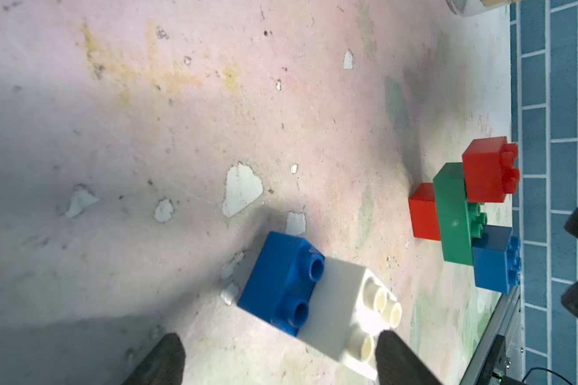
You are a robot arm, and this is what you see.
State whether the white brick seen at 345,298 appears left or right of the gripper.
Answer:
right
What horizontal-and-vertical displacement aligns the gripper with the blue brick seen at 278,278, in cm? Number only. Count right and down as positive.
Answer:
0.0, -0.5
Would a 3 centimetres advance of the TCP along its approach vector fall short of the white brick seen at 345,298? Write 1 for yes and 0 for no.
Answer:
0
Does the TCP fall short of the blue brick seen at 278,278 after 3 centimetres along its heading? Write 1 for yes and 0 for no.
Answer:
0
